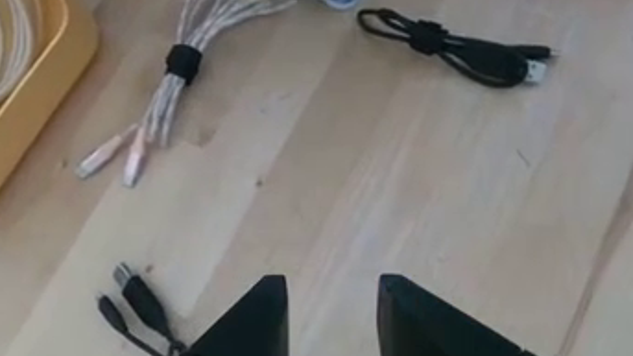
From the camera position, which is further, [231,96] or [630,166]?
[231,96]

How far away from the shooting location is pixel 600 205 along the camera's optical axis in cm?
33.5

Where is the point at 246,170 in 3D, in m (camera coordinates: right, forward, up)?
(-0.045, 0.374, 0.004)

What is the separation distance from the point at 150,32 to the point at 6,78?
0.107 m

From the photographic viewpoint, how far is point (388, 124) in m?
0.371

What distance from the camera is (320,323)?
1.090ft

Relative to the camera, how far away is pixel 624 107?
35.3cm

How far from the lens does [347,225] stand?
0.351 m

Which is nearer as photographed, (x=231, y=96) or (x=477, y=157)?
(x=477, y=157)

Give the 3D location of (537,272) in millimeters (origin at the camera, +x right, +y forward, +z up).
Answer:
(117, 327, -50)

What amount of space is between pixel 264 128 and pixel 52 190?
0.490ft

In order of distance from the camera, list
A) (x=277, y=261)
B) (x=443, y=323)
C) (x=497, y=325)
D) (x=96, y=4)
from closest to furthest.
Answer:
(x=443, y=323), (x=497, y=325), (x=277, y=261), (x=96, y=4)

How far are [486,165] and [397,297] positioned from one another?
272 millimetres

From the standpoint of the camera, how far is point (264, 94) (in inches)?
15.42

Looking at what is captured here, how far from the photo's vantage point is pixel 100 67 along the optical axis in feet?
1.379

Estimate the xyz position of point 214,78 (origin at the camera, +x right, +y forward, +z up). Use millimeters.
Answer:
(-69, 402, 67)

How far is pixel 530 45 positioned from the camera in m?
0.370

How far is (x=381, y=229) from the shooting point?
34.7cm

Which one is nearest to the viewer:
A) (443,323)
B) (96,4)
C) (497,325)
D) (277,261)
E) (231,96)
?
(443,323)

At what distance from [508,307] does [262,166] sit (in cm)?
16.2

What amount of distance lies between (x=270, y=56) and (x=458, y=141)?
0.136m

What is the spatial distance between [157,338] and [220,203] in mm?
88

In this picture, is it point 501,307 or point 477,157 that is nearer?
point 501,307
